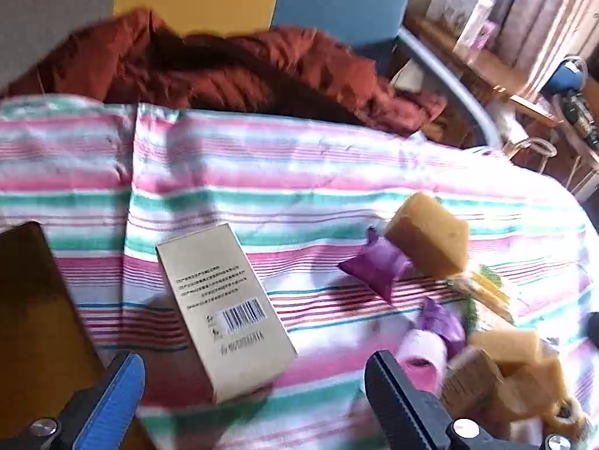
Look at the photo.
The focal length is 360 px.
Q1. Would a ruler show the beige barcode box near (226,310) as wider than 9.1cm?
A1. no

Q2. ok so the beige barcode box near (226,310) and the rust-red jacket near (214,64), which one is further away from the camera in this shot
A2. the rust-red jacket

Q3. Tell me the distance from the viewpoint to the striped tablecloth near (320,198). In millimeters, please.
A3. 346mm

